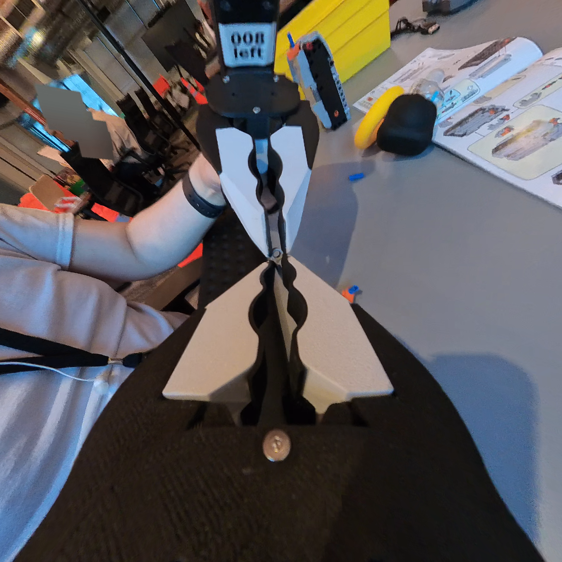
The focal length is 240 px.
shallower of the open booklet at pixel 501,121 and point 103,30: The open booklet at pixel 501,121.
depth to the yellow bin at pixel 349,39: 404 mm.
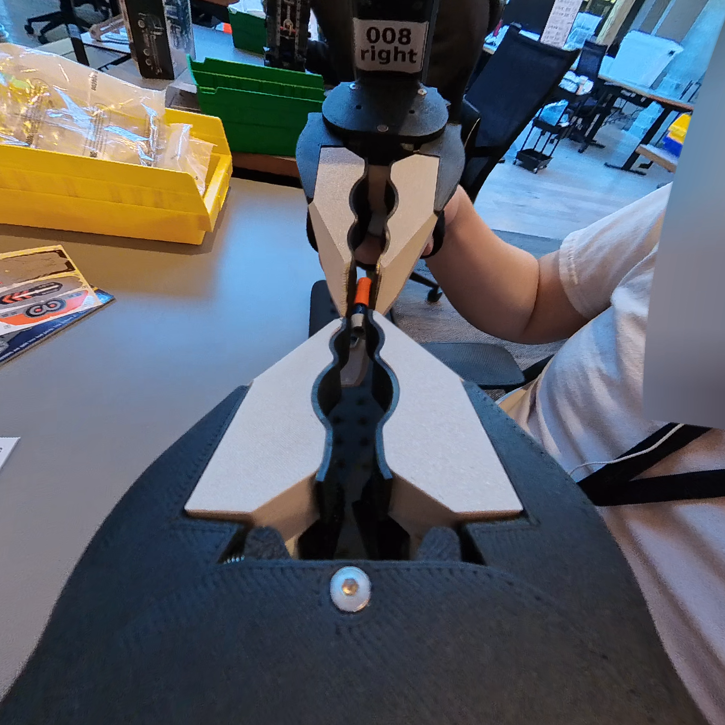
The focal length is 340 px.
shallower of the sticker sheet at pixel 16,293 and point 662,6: The sticker sheet at pixel 16,293.
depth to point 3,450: 261 mm.
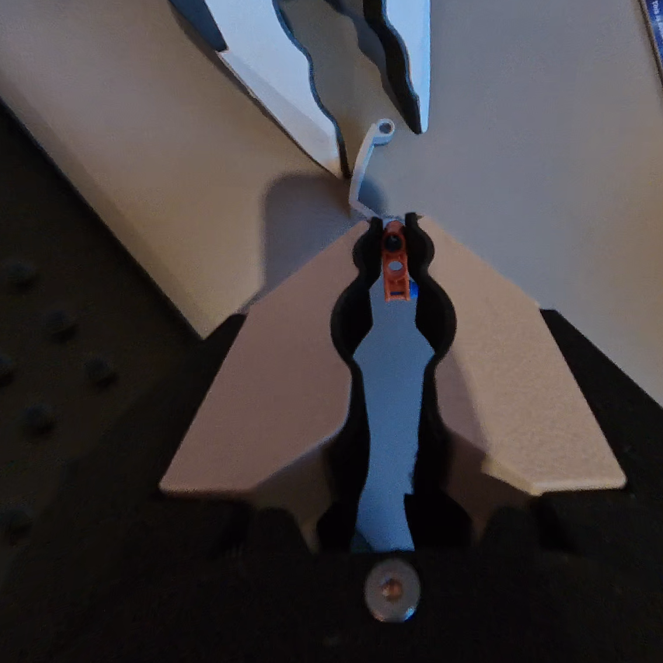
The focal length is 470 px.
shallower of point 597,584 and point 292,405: Point 597,584.
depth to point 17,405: 177 mm.
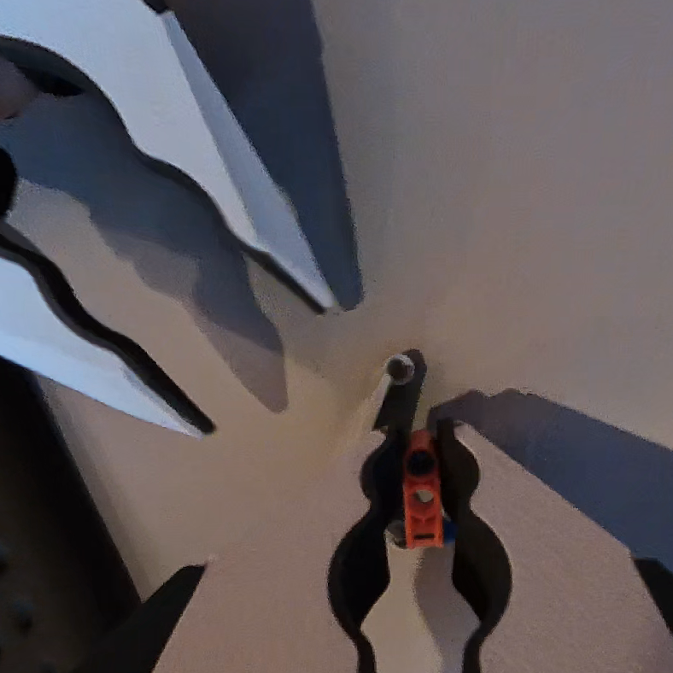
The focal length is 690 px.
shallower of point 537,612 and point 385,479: Point 537,612.
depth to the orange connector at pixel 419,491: 135 mm.
